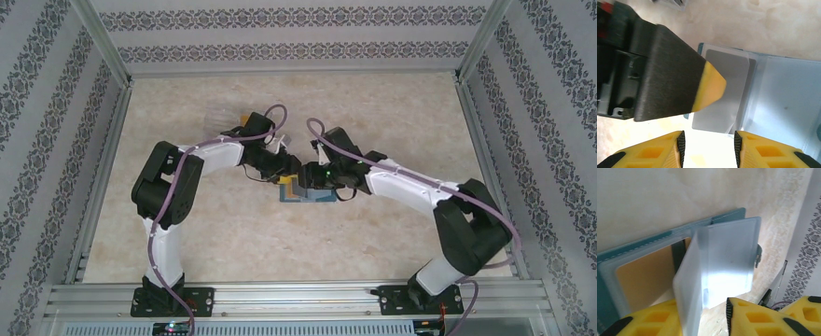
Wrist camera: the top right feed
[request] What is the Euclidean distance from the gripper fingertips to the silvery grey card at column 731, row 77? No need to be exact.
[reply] 3 in.
